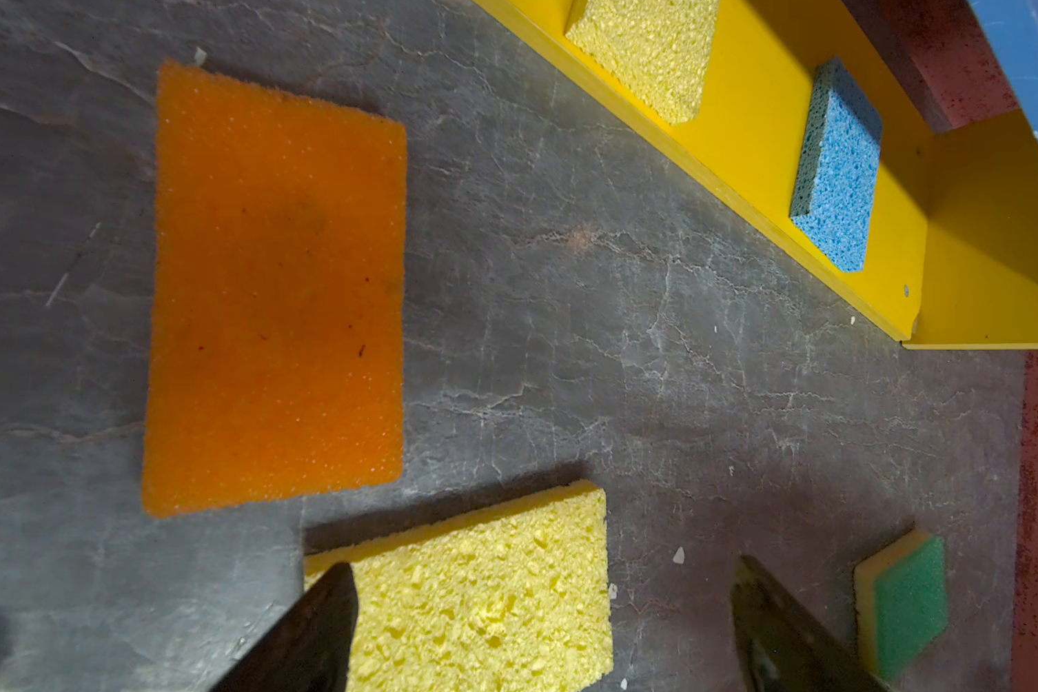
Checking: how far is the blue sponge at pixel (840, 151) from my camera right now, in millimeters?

318 millimeters

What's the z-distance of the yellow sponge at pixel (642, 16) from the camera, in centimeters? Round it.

22 centimeters

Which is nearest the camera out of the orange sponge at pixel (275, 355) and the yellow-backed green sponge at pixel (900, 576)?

The orange sponge

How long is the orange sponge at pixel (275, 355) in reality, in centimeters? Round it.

11 centimeters

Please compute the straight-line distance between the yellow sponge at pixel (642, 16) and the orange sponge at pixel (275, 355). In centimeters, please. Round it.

21 centimeters

